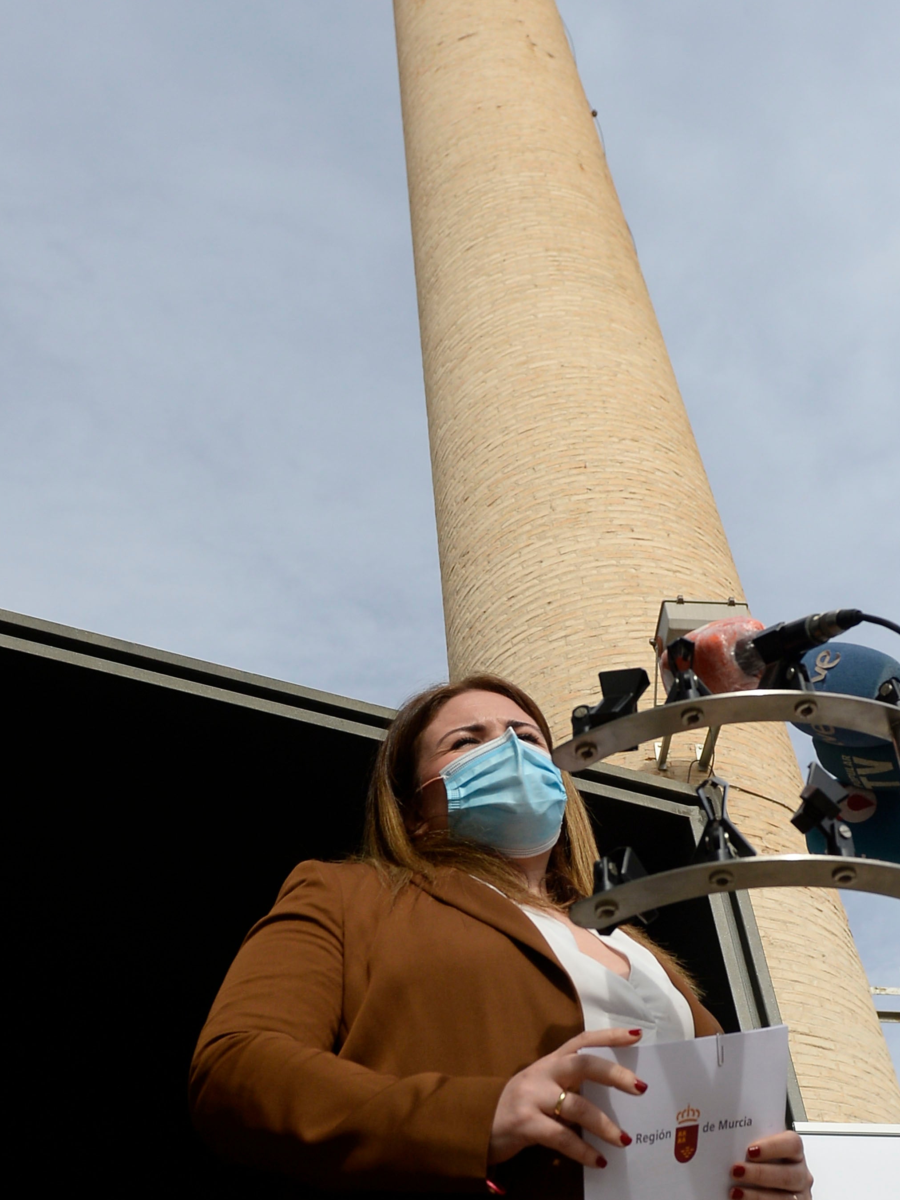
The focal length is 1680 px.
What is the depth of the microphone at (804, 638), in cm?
209.0
